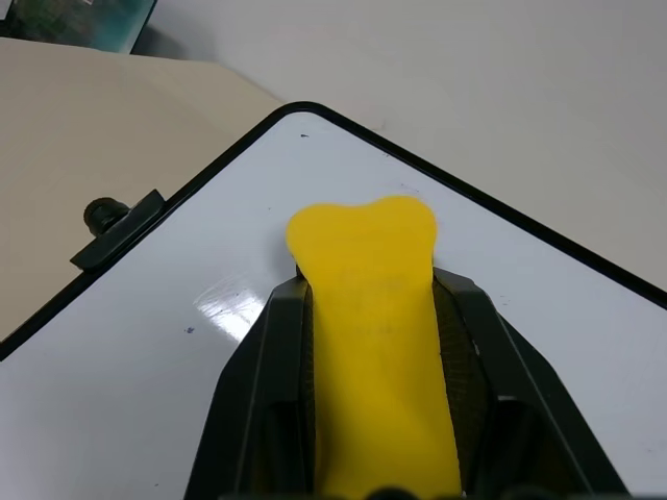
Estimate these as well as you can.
1. How far does point (202, 318) sit from point (312, 224) (cm)?
4.3 centimeters.
2. what is distance of point (202, 318) to the camera
Give it in cm.
11.5 centimeters.
3. Point (134, 314): more than 5.7 centimeters from the lens or not? Return a boolean.
True
4. Depth reading at point (365, 207) (cm)?
10.3 centimeters.
